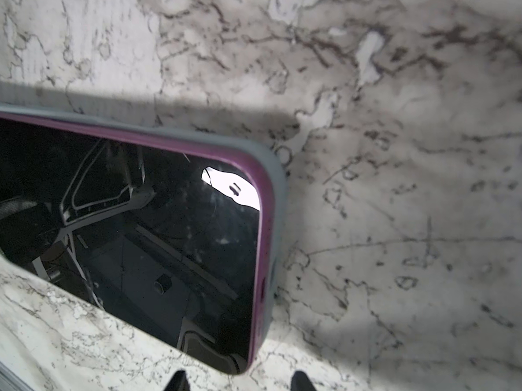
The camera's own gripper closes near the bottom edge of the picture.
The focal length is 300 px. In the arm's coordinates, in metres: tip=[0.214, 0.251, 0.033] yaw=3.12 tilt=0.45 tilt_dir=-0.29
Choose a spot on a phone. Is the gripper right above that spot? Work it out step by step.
Phone: at (139, 215)
Spot straight below the gripper: (242, 380)
Gap right in the picture ~ -0.036 m
Gap up in the picture ~ 0.049 m
Picture right, in the arm's axes = (cos(yaw), sin(yaw)) = (cos(3.12), sin(3.12)) = (-1.000, 0.022)
Picture up, in the arm's axes = (-sin(yaw), cos(yaw)) = (-0.022, -1.000)
Move = gap right * picture right + gap up * picture up = -0.036 * (-1.000, 0.022) + 0.049 * (-0.022, -1.000) = (0.035, -0.050) m
New position = tip + move = (0.214, 0.251) + (0.035, -0.050) = (0.249, 0.201) m
Distance to move = sqrt(0.035**2 + (-0.050)**2) = 0.061 m
Lined up (within 0.02 m)? 0.061 >= 0.02, so no
